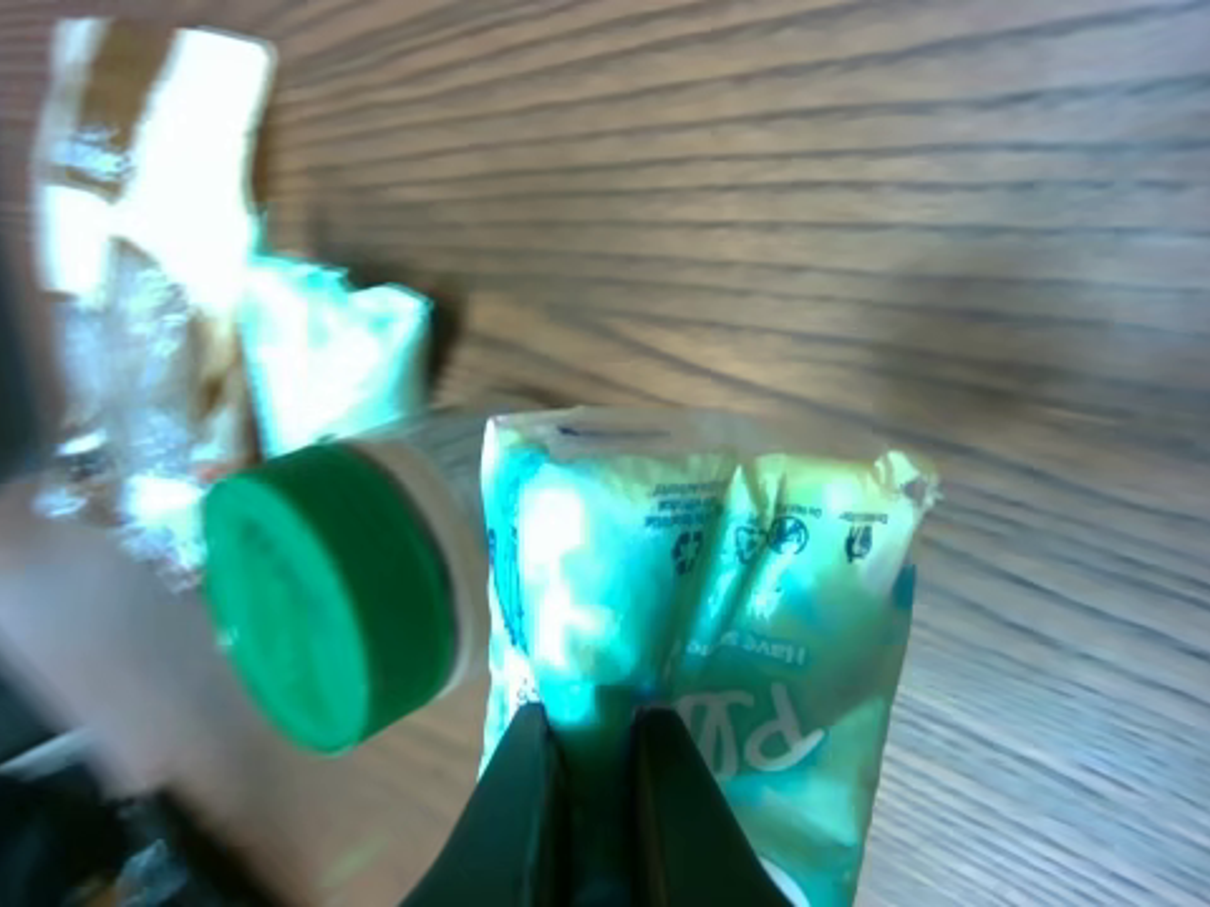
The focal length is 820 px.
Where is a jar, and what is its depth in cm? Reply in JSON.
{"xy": [346, 568], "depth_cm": 15.9}
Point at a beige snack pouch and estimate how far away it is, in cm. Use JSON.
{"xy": [157, 91], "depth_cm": 27.5}
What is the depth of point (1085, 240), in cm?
13.9
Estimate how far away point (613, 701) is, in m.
0.09
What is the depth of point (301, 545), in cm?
16.2
